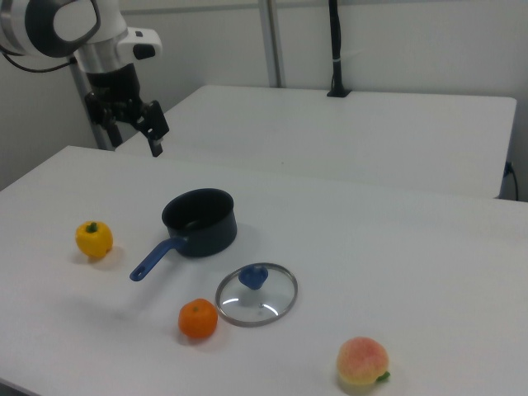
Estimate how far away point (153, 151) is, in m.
0.862
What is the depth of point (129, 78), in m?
0.789
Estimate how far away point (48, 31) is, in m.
0.629
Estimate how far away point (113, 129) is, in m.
0.895
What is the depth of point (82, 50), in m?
0.734
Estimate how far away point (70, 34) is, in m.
0.651
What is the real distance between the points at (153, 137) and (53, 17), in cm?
26.2
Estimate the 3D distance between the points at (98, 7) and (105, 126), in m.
0.235
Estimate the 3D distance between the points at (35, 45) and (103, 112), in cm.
25.8
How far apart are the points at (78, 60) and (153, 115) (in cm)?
13.5
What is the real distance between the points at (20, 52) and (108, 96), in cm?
14.9
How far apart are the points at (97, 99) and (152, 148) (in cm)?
11.8
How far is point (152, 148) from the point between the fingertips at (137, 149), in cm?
5.4
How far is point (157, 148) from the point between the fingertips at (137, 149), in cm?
6.0
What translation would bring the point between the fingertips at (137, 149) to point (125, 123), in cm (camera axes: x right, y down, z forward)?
-0.7, -4.0, -4.9
